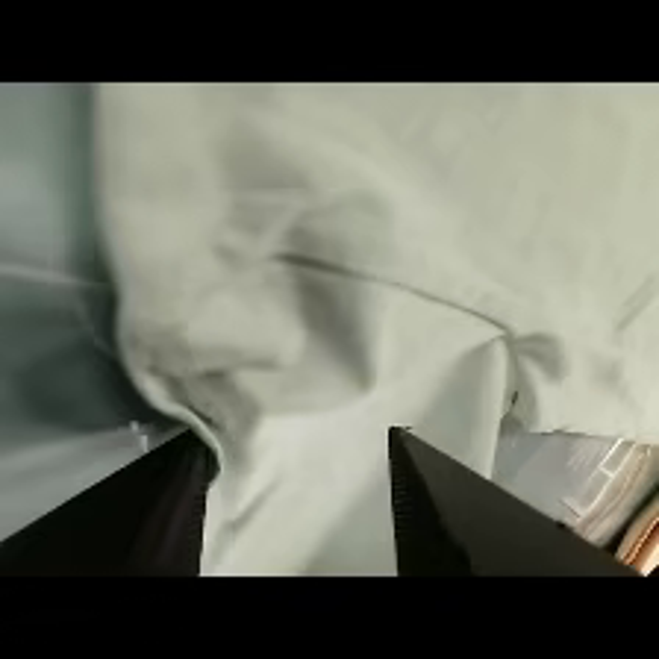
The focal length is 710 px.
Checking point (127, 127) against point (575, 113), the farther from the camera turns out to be point (575, 113).
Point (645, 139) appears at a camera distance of 23 cm.
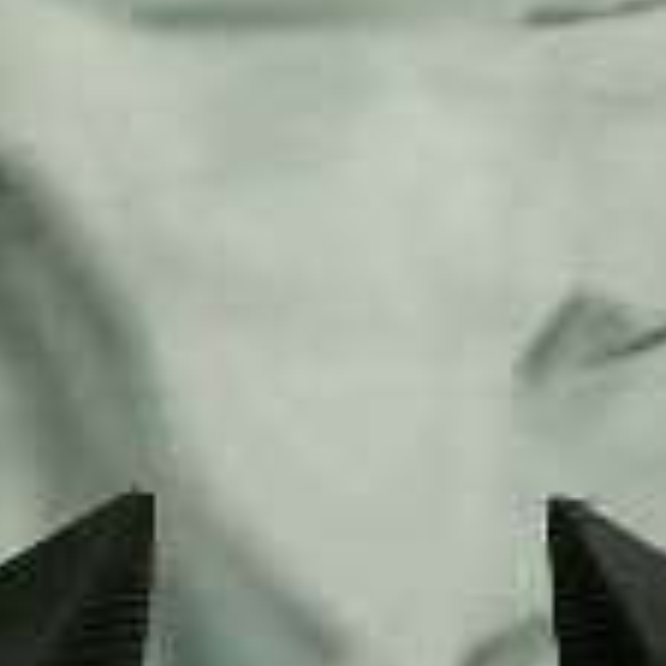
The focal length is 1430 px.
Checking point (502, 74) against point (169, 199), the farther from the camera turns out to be point (502, 74).
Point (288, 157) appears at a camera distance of 32 cm.
